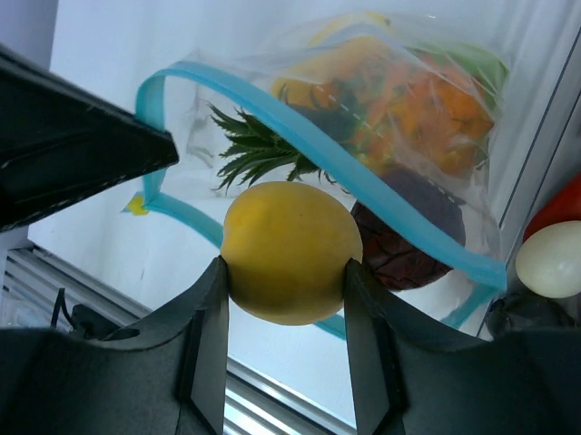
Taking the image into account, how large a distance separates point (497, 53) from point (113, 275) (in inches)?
21.59

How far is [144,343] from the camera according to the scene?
0.065m

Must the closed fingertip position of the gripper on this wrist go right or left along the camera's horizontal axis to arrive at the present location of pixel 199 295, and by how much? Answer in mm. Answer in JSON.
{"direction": "left", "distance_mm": 25}

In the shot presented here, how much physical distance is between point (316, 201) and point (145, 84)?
0.085m

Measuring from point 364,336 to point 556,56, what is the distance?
1.042ft

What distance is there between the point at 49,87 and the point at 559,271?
0.313 meters

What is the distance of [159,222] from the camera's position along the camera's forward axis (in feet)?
1.584

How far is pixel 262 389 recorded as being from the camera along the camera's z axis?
0.423m

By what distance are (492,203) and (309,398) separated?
0.920 ft

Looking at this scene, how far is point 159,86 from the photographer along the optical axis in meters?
0.146

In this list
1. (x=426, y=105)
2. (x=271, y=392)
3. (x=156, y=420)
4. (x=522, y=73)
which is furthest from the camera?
(x=271, y=392)

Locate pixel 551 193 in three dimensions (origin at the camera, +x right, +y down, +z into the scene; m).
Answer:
(0.213, -0.023, 0.291)

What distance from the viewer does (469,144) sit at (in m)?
0.214

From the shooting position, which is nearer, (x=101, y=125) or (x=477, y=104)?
(x=101, y=125)

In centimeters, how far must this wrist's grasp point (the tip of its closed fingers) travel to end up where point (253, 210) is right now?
3.0

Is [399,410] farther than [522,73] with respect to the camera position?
No

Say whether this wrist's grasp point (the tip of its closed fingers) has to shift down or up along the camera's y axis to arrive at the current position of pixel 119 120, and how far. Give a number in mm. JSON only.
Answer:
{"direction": "up", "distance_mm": 62}

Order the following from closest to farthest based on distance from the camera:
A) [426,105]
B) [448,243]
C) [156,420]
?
[156,420], [448,243], [426,105]

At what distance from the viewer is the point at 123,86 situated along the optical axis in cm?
50.0

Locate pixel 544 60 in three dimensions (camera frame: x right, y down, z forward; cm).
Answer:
(20.6, -13.3, 28.9)

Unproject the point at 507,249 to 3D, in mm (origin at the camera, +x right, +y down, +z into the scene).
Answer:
(186, 25, 307)

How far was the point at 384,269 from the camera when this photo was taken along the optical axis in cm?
17.9

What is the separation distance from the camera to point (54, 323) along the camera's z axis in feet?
1.859

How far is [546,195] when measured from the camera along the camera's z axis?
293 millimetres

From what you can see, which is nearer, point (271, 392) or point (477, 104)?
point (477, 104)

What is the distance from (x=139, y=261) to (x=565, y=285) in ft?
1.587

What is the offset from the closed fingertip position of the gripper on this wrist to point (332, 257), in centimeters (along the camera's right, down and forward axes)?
(1.6, -0.6, -1.8)
